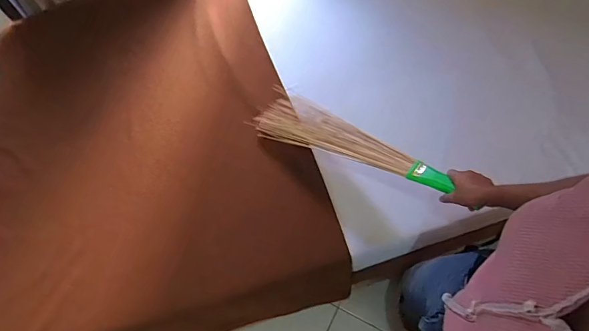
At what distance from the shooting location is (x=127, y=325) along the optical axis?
86.4cm

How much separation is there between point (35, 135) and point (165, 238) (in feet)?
1.949

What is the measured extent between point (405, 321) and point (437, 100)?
693 millimetres

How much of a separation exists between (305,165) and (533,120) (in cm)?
65.8

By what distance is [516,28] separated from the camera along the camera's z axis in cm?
130.0

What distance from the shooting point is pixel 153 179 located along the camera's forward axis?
1.014m

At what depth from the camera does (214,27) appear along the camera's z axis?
125.0 centimetres

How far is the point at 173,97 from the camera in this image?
46.71 inches

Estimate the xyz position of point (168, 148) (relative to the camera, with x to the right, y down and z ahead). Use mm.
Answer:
(-351, -48, 1060)

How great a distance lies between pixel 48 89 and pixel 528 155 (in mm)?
1512

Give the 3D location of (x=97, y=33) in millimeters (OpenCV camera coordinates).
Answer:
(-690, -465, 1333)

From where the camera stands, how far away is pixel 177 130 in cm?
108.5

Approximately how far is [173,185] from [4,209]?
0.486 metres

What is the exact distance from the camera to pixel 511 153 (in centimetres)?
112.0

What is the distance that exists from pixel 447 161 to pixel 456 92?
22.2 cm

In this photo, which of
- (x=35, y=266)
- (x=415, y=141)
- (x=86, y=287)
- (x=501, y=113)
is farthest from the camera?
(x=415, y=141)

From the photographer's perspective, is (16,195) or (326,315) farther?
(326,315)

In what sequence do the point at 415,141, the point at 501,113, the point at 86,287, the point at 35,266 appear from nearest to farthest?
the point at 86,287
the point at 35,266
the point at 501,113
the point at 415,141

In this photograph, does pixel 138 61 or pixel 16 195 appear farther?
pixel 138 61

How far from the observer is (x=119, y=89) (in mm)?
1242

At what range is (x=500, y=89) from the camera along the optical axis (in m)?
1.102

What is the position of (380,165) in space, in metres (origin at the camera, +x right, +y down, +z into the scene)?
(0.190, 0.001, 0.841)
